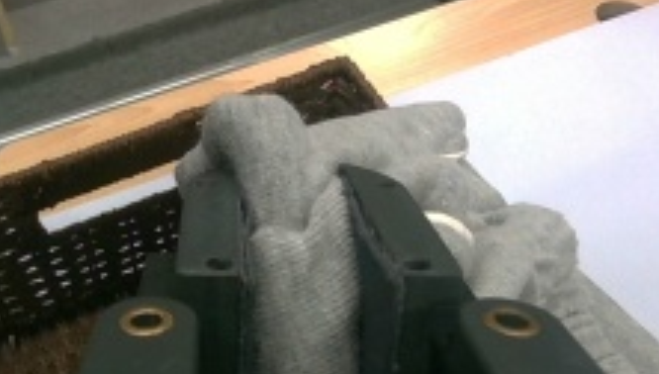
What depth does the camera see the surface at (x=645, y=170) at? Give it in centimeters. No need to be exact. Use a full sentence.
The surface at (x=645, y=170) lies at roughly 47cm from the camera.

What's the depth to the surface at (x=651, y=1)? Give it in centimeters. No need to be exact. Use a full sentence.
The z-distance from the camera to the surface at (x=651, y=1) is 63cm.

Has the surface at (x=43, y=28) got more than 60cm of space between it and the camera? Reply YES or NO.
YES

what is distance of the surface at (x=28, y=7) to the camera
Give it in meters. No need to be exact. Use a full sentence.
Looking through the camera, the surface at (x=28, y=7) is about 1.53m away.

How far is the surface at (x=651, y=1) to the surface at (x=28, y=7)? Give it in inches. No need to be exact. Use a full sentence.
A straight line from the surface at (x=651, y=1) to the surface at (x=28, y=7) would be 56in long.

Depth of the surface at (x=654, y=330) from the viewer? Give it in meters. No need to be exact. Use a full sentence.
The camera sees the surface at (x=654, y=330) at a depth of 0.39m.

